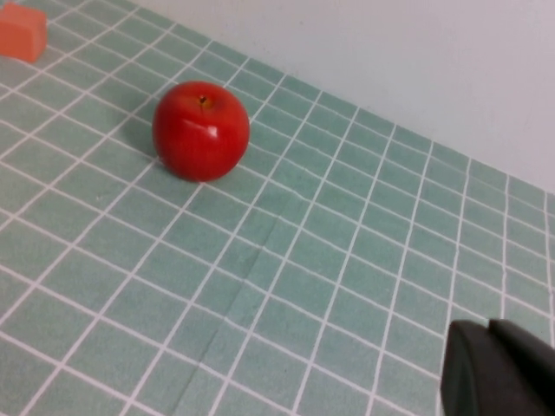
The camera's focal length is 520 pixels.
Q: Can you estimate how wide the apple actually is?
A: Best guess: 8.0 cm.
